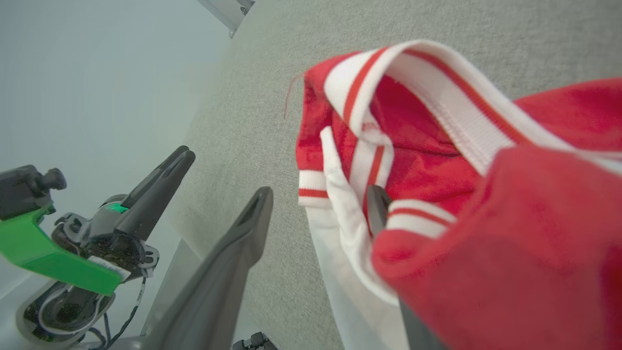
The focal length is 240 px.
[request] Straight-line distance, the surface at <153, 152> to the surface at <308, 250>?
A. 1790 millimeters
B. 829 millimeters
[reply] B
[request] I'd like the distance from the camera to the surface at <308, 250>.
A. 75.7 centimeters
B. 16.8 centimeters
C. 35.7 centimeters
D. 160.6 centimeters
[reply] B
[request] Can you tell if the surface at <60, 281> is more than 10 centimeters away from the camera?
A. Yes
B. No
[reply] A
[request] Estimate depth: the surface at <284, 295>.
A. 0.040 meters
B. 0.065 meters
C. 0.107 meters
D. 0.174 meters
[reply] D
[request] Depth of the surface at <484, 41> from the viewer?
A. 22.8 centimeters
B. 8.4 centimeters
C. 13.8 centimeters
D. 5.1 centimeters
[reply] C
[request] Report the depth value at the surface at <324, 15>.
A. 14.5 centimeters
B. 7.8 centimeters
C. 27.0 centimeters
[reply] C
